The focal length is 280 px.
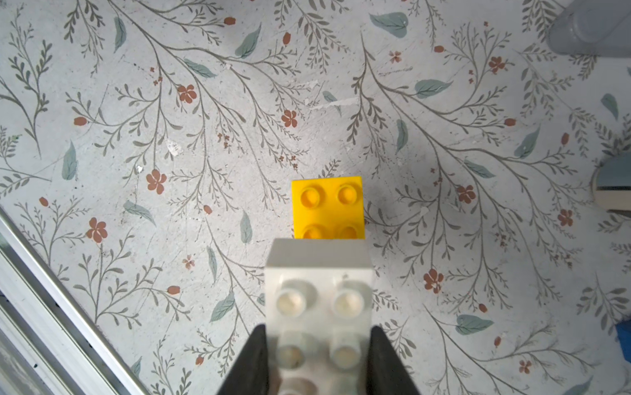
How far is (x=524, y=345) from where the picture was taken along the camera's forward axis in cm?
25.2

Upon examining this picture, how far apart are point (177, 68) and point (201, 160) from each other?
7.3cm

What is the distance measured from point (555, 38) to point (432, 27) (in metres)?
0.099

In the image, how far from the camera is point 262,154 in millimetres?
238

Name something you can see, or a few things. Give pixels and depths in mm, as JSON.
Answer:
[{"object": "white brick", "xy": [319, 283], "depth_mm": 83}]

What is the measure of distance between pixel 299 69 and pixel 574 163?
9.88 inches

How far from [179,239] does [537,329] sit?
32.3 cm

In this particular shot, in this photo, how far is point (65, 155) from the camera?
9.36 inches

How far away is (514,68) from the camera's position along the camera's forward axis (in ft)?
0.763

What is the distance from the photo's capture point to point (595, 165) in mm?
239

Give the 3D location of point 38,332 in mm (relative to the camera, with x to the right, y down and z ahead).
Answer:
(-237, 107, 250)

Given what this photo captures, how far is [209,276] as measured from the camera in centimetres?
24.6

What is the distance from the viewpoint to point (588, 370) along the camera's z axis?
0.832 feet

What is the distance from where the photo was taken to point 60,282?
247 mm

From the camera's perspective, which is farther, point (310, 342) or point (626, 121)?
point (626, 121)

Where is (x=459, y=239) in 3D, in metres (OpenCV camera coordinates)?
(0.126, 0.033, 0.244)

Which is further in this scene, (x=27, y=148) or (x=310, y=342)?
(x=27, y=148)
